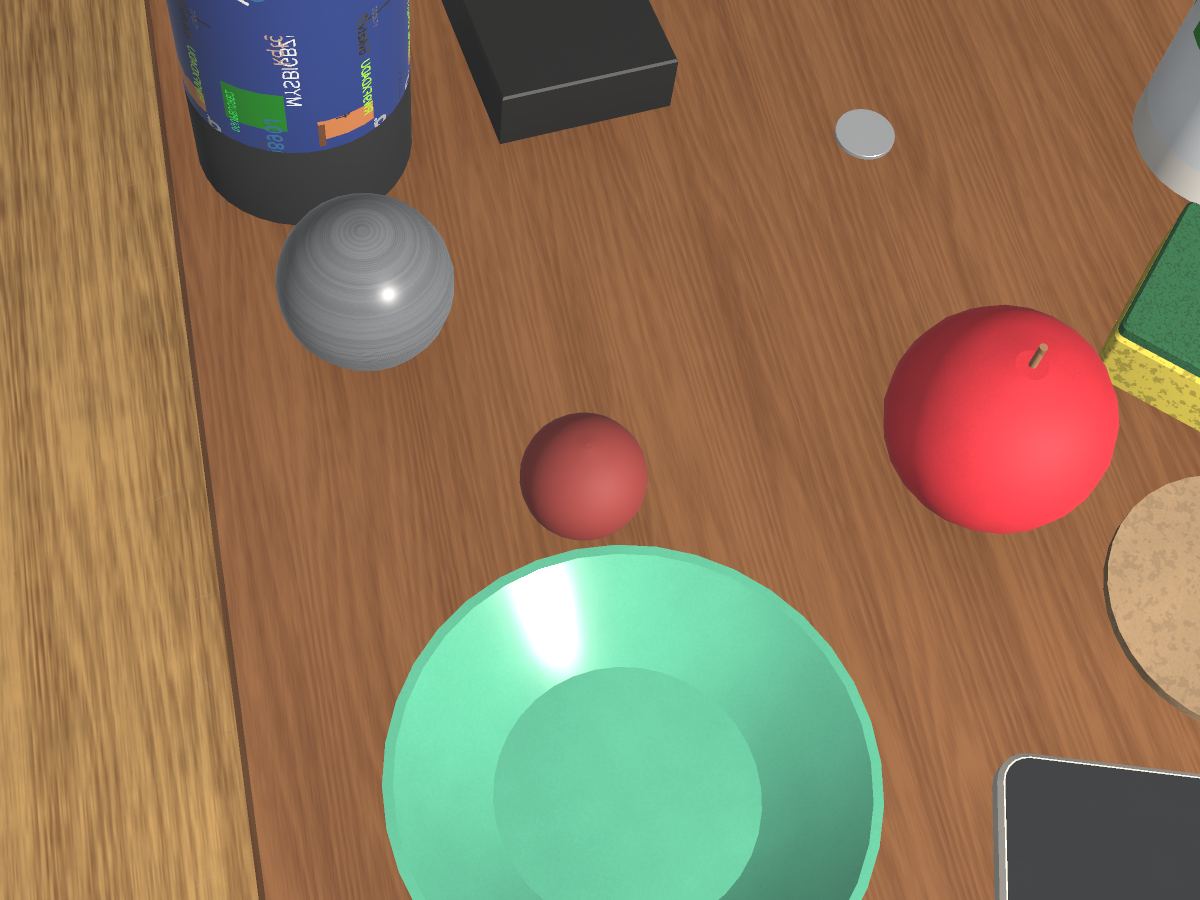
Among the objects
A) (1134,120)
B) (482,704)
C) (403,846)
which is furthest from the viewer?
(1134,120)

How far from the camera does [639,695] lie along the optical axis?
49.3 cm

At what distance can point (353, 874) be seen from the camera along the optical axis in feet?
1.525

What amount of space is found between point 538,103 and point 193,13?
13.5 centimetres

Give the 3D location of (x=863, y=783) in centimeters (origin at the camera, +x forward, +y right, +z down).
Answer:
(46.7, 7.5, 9.5)

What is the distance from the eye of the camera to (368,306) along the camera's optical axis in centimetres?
49.9

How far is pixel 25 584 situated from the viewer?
1.271 meters

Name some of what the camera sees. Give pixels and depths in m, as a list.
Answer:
- plate (631, 742): 0.486 m
- ball (583, 476): 0.489 m

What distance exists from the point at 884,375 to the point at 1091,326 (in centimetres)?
8.0

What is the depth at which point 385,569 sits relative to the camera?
20.07 inches

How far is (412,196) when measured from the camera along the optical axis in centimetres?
57.8

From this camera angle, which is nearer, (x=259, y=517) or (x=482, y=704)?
(x=482, y=704)

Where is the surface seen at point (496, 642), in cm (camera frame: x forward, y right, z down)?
(48.4, -3.1, 5.7)

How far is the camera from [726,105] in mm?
610

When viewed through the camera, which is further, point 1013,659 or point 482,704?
point 1013,659

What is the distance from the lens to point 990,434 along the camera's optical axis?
483mm

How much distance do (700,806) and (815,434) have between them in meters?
0.135

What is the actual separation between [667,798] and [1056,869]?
0.114 meters
